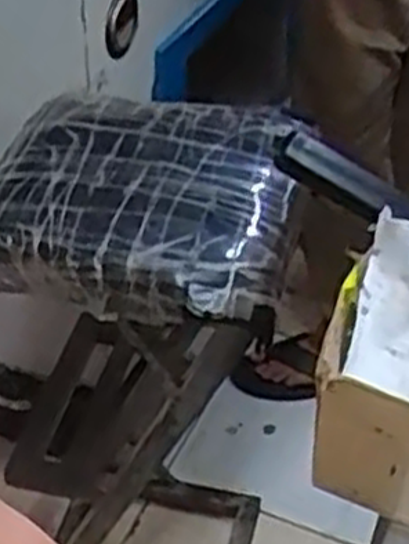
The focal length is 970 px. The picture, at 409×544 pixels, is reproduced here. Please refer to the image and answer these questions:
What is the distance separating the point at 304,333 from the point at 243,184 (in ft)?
2.541

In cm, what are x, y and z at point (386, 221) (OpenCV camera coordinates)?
(11.0, -3.0, 60.6)

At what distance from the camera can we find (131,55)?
1.212 m

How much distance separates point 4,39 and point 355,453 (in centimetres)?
76.6

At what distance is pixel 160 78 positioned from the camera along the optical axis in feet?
4.167

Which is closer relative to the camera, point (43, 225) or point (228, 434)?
point (43, 225)

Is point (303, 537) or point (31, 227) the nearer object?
point (31, 227)

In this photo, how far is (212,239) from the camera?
2.769ft

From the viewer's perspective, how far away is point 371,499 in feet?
1.915

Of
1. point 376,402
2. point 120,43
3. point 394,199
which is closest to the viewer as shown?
point 376,402

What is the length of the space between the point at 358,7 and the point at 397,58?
0.091 m

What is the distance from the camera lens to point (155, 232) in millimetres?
844

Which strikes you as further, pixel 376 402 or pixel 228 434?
pixel 228 434

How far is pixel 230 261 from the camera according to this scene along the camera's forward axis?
2.719 feet

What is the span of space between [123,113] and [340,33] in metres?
0.544

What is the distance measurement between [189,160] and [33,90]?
0.329 metres

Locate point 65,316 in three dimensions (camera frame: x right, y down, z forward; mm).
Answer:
(-185, 60, 1275)

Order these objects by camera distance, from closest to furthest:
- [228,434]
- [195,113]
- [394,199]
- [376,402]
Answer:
[376,402], [394,199], [195,113], [228,434]

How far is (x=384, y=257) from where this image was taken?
0.614 meters

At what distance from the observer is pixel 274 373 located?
64.76 inches

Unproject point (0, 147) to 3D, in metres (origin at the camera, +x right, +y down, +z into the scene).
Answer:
(-0.259, -0.159, 1.224)

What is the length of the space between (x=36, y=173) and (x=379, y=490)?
1.536 ft

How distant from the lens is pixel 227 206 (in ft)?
2.901
